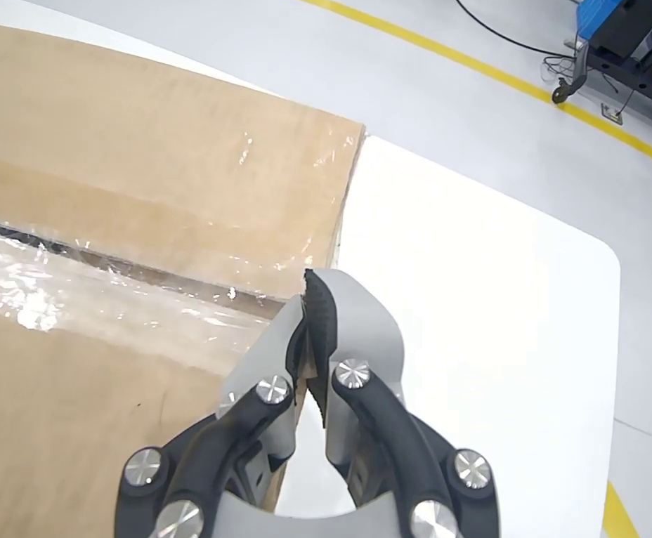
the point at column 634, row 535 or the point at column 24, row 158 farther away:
point at column 634, row 535
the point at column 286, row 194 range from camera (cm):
16.8
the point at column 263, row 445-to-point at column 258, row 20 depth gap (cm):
146.9
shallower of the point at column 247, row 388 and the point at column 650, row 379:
point at column 247, row 388
